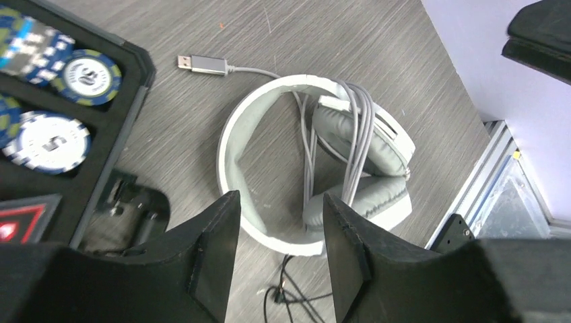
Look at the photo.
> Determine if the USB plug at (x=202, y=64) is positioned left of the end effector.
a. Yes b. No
a
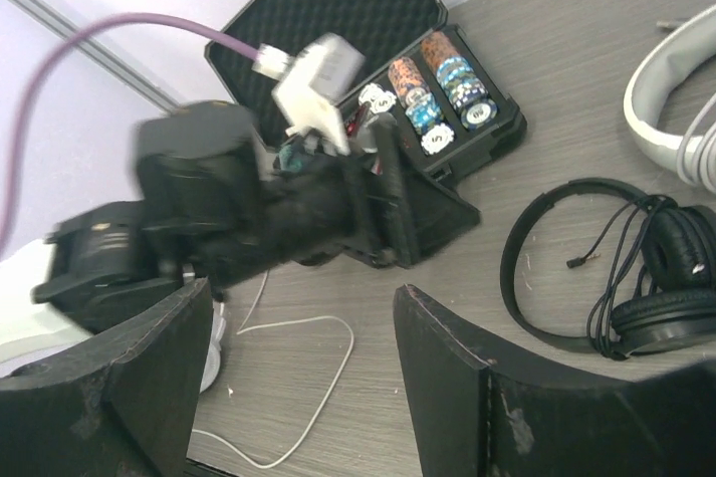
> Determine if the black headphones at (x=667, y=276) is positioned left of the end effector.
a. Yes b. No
b
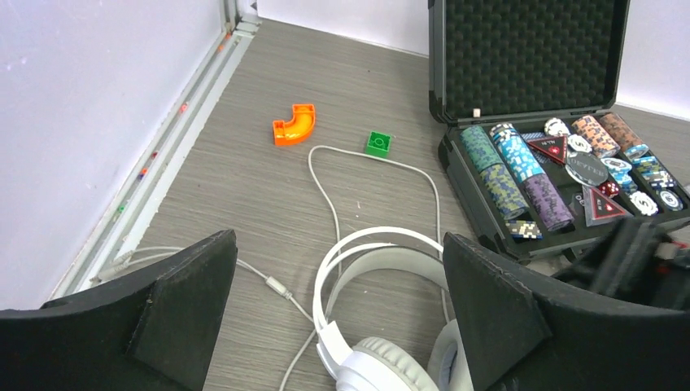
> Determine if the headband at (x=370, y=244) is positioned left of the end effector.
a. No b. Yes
a
